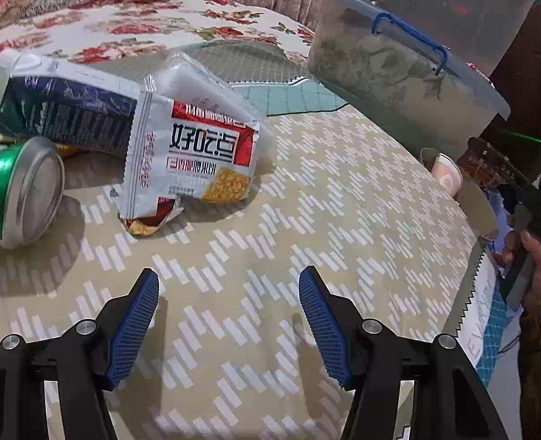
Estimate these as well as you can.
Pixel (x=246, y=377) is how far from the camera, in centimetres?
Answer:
It's 11.9 centimetres away.
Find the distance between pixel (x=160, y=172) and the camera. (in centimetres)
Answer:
It's roughly 14.3 centimetres from the lens.
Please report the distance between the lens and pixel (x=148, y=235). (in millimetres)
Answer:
The depth is 149 millimetres.
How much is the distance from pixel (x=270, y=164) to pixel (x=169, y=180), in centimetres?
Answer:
Estimated: 10.6 centimetres.
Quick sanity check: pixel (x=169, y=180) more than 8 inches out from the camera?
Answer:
nope
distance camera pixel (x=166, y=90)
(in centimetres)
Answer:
Approximately 13.8 centimetres.
